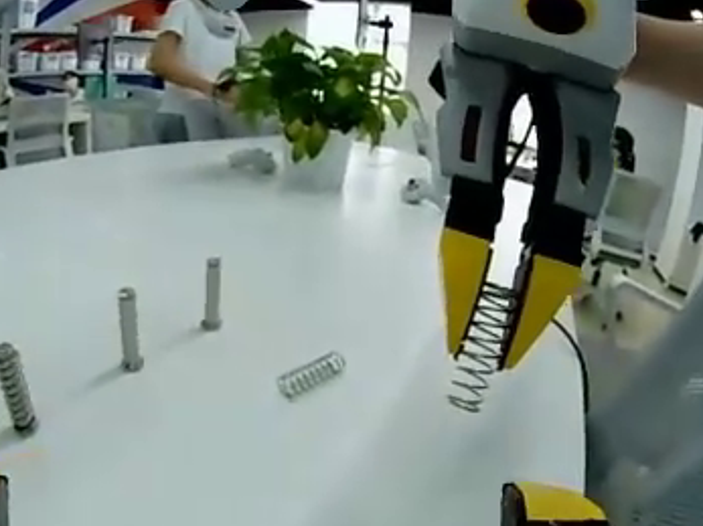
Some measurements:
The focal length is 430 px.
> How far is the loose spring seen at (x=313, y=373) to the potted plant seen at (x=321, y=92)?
644 mm
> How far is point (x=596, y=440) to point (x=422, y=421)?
153 mm
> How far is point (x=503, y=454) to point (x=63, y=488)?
259 mm
